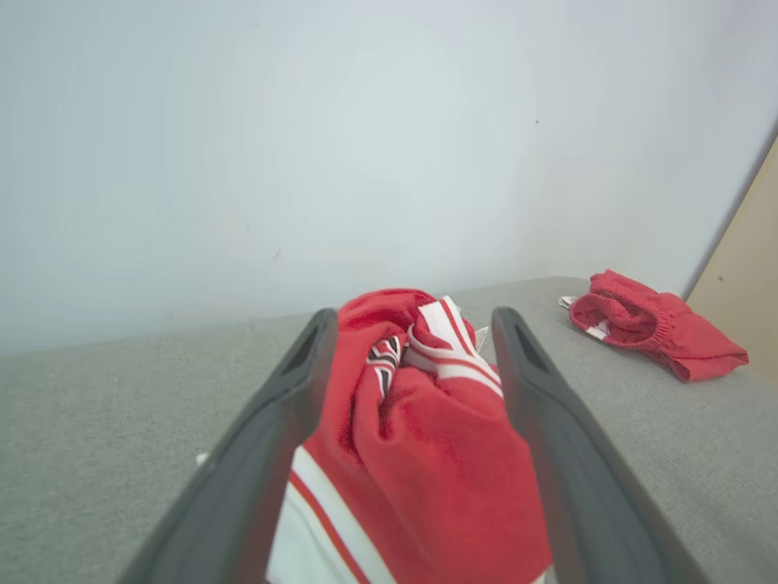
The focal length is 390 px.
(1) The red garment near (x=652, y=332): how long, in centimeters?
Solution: 18.7
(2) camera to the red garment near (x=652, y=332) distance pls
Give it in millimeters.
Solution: 398
